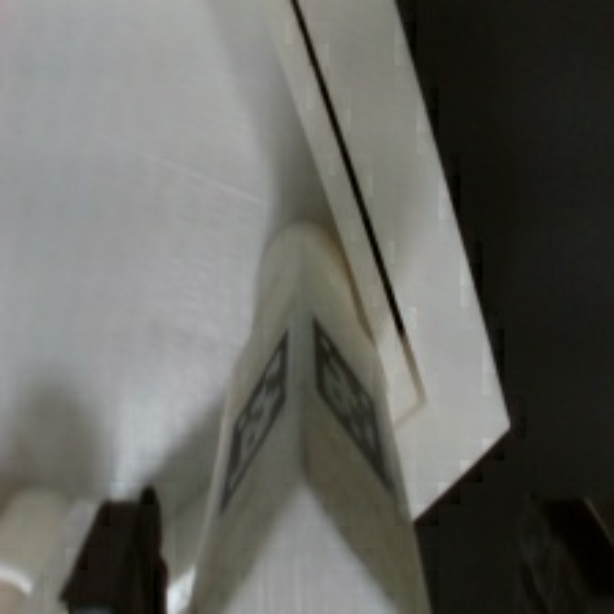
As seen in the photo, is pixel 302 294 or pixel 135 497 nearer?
pixel 302 294

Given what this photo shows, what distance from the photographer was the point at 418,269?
0.397 ft

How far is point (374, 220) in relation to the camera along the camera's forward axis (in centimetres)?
11.8

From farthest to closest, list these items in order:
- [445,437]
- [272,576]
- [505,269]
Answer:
1. [505,269]
2. [445,437]
3. [272,576]

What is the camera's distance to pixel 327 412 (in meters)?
0.077

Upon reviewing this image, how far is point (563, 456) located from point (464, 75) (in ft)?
0.315

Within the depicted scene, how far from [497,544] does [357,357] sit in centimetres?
10.8

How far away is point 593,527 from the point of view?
2.99 inches

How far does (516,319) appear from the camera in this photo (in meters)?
0.158

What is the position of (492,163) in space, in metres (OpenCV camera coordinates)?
(0.060, -0.026, 0.145)

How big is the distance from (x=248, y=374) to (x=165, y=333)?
56mm

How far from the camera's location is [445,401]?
131 mm

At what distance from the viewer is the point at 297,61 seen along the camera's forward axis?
109 millimetres

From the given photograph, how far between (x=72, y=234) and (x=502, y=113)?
14.3 centimetres

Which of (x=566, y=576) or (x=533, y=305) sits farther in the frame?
(x=533, y=305)

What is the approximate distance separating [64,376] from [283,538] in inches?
4.94

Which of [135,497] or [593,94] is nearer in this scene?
[593,94]

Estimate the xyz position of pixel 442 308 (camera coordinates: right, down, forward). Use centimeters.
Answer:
(3.8, 0.1, 12.4)

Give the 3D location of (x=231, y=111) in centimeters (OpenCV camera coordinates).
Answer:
(-2.5, -3.4, 13.6)

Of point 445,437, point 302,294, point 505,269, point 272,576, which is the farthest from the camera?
point 505,269

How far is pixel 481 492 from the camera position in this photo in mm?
173

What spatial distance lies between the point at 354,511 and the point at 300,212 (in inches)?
3.37

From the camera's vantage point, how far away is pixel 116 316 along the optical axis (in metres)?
0.150
